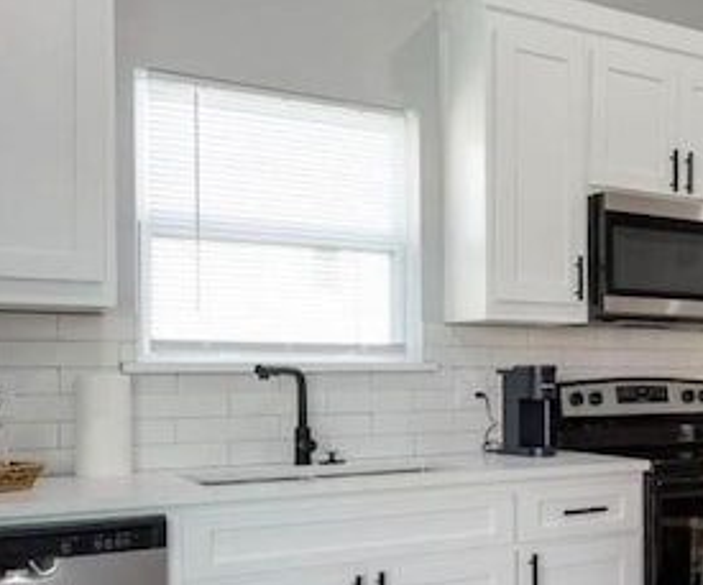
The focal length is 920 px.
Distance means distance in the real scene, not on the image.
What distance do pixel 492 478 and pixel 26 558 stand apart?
1.25 m

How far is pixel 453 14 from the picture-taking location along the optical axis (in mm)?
3290

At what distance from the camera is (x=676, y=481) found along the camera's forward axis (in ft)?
9.40

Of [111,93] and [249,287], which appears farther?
[249,287]

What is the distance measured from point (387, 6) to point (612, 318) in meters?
1.34

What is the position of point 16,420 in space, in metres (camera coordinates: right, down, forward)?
(-0.93, 0.37, 2.63)

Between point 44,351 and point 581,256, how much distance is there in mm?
1785

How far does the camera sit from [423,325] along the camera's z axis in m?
3.25

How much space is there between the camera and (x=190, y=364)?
9.39 feet

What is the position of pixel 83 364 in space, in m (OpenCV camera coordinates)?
(-0.78, 0.22, 2.74)

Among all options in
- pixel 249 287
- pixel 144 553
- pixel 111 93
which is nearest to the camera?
pixel 144 553

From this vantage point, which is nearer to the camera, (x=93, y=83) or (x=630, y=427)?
(x=93, y=83)

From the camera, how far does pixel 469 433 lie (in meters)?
3.28

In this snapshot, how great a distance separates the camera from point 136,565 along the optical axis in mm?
2111

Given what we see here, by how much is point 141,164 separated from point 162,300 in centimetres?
41

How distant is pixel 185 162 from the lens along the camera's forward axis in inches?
118

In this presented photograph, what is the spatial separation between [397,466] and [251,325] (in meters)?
0.66

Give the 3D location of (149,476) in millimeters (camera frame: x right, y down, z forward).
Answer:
(-578, 538, 2663)

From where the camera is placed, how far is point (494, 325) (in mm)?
3328

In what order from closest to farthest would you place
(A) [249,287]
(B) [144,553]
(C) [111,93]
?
(B) [144,553], (C) [111,93], (A) [249,287]

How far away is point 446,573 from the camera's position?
250 centimetres

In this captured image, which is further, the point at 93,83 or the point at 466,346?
the point at 466,346

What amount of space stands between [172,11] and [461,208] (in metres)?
1.11
